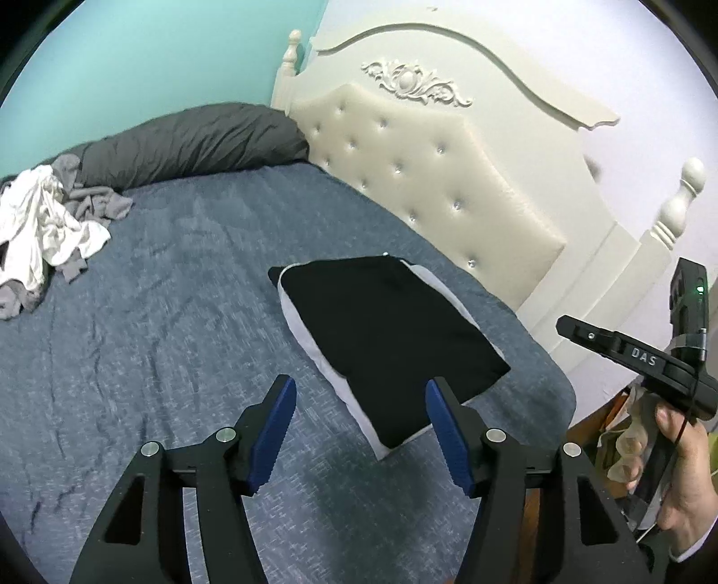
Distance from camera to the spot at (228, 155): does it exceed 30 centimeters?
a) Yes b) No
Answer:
a)
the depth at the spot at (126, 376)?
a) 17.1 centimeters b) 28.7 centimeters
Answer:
b)
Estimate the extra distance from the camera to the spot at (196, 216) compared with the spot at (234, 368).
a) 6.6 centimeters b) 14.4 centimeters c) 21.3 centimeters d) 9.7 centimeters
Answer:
c)
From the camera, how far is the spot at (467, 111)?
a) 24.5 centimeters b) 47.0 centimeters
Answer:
b)
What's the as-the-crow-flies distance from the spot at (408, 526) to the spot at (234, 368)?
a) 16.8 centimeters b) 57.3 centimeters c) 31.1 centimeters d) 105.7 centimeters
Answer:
c)
